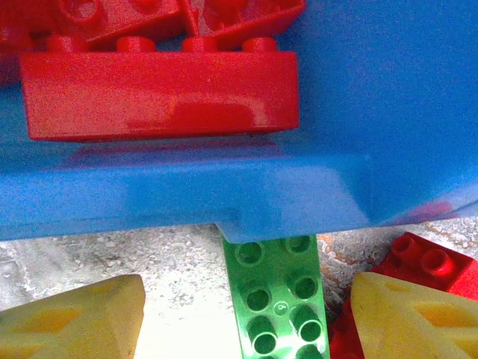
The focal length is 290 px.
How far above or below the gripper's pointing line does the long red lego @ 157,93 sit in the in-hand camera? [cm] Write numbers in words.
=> up six centimetres
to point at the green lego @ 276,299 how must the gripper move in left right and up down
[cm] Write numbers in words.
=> right one centimetre and down one centimetre
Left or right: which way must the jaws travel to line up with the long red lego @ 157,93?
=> left
